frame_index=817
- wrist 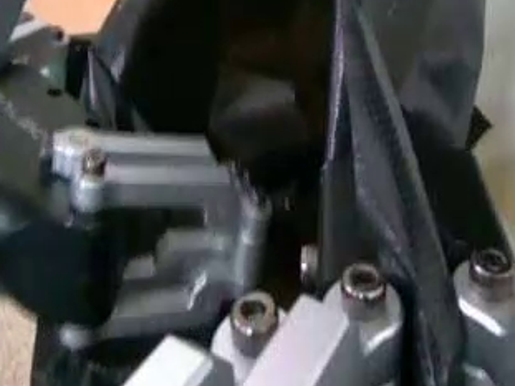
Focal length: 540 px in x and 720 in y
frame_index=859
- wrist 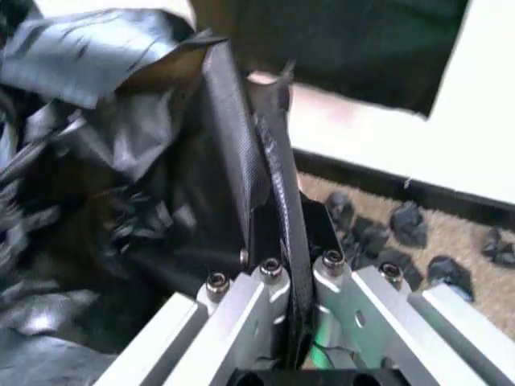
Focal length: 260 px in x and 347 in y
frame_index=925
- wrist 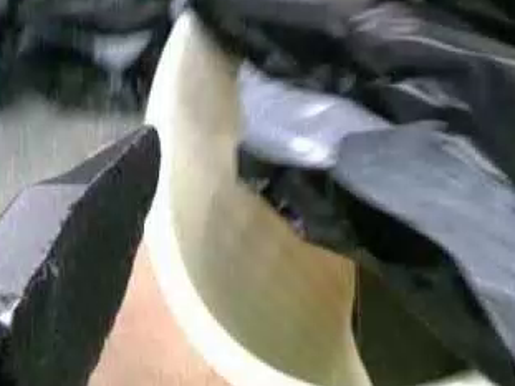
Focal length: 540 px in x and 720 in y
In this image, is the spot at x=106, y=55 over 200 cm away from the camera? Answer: no
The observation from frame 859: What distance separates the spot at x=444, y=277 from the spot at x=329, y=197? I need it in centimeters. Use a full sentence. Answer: Measured in 3D, the distance from the spot at x=444, y=277 to the spot at x=329, y=197 is 21.5 cm.
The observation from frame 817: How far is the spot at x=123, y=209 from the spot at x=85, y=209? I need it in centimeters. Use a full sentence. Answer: The spot at x=123, y=209 and the spot at x=85, y=209 sit about 1.1 cm from each other.
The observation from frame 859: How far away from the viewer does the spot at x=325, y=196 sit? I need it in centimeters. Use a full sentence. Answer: The spot at x=325, y=196 is at a depth of 53.4 cm.
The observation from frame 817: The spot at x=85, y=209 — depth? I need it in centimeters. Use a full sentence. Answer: Looking through the camera, the spot at x=85, y=209 is about 13.6 cm away.
